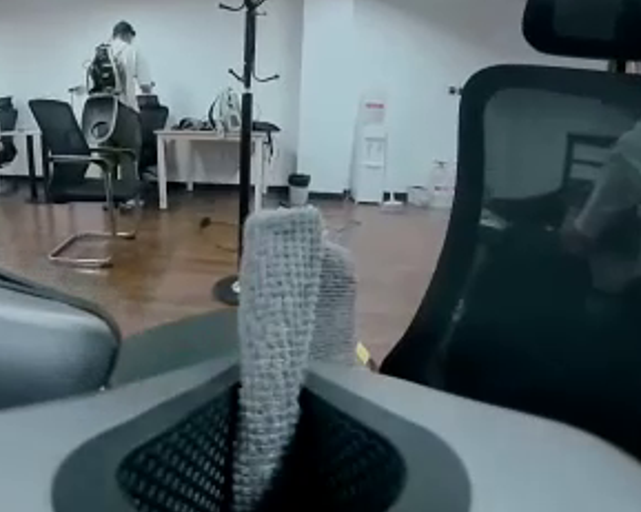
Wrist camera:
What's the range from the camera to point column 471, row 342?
It's roughly 437 mm from the lens.
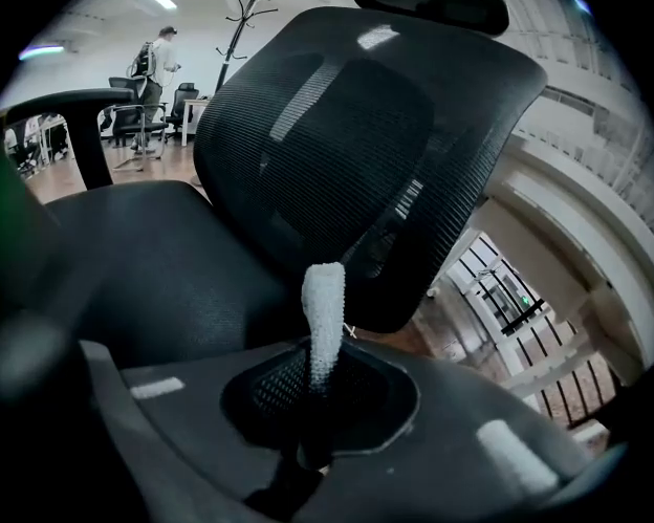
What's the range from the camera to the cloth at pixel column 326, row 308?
It's roughly 89 mm from the lens.
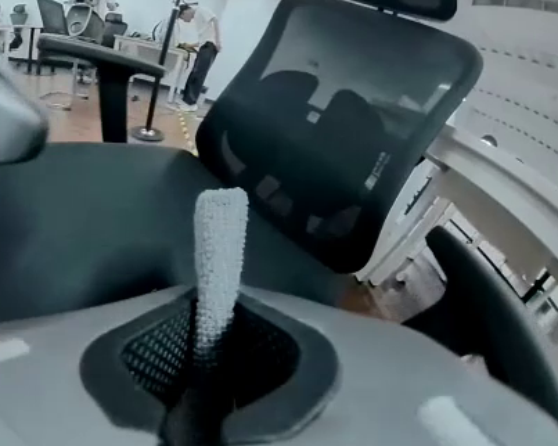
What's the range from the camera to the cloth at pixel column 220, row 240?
It's roughly 91 mm from the lens.
